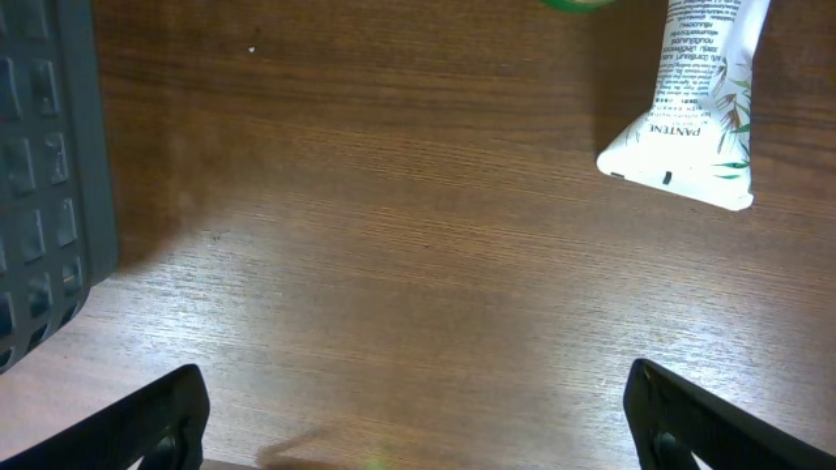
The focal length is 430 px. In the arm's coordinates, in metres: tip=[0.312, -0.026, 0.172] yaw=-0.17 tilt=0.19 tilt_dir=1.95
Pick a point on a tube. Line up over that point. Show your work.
Tube: pixel (681, 150)
Going straight down, the gripper lands at: (446, 205)
Error right in the image ≈ 0.115 m
Error up in the image ≈ 0.041 m
Image right, in the arm's axes = (cos(yaw), sin(yaw)) = (cos(-0.17), sin(-0.17)) = (0.986, -0.169)
Image up, in the arm's axes = (-sin(yaw), cos(yaw)) = (0.169, 0.986)
Move = error right × image right + error up × image up = 0.115 × (0.986, -0.169) + 0.041 × (0.169, 0.986) = (0.120, 0.021) m
Target = tip + move = (0.312, -0.026) + (0.120, 0.021) = (0.432, -0.005) m
Length of the move = √(0.120² + 0.021²) = 0.122 m
Lined up before moving (within 0.02 m)? 0.122 ≥ 0.02, so no
